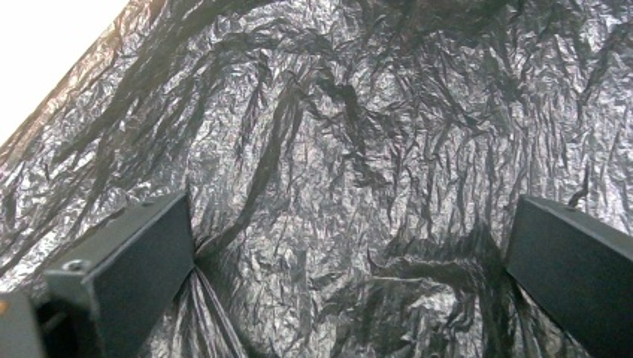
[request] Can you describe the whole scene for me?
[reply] Thin, wrinkled black plastic covers nearly everything in view and reflects light in many small creases. Two dark gripper fingers reach in from the lower left and lower right. A bright white area shows in the upper left corner.
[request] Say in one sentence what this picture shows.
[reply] A crinkled sheet of shiny black plastic, like a bin bag, fills most of the view, with a dark gripper jaw at each side.
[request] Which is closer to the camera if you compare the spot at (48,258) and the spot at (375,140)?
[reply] spot at (48,258)
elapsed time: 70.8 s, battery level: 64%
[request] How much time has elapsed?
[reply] The elapsed time is 70.8 s.
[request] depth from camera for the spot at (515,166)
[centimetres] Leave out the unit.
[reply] 11.8
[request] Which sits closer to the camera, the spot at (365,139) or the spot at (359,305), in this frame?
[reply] spot at (359,305)
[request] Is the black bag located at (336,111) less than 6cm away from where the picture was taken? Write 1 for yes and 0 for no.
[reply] 0
